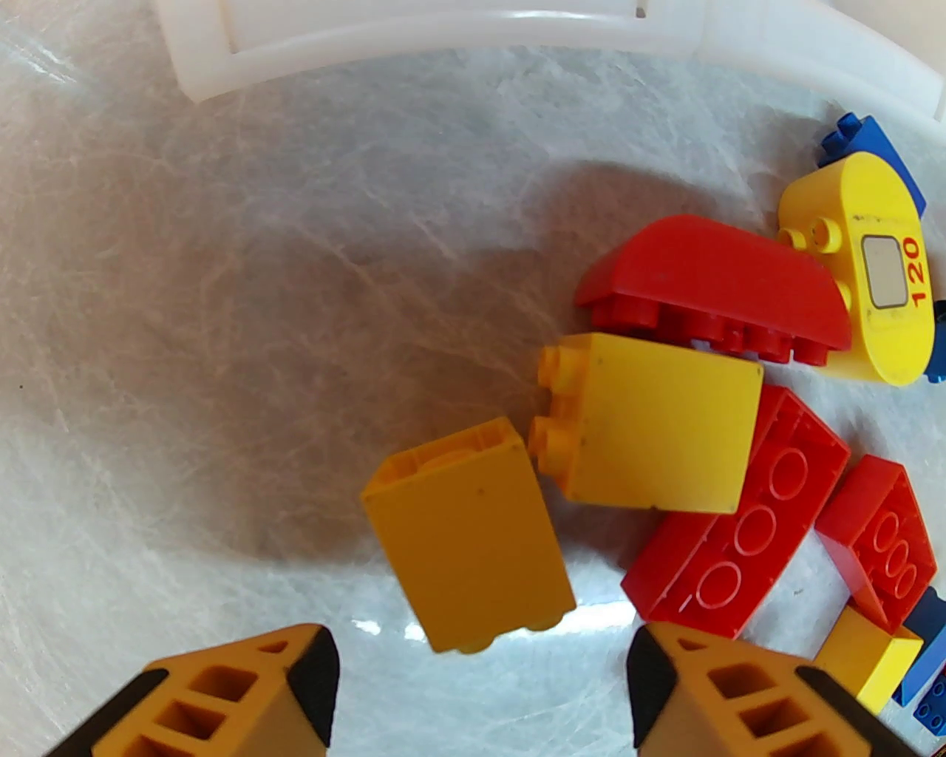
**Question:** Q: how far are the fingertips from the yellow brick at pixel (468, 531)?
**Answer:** 0.021 m

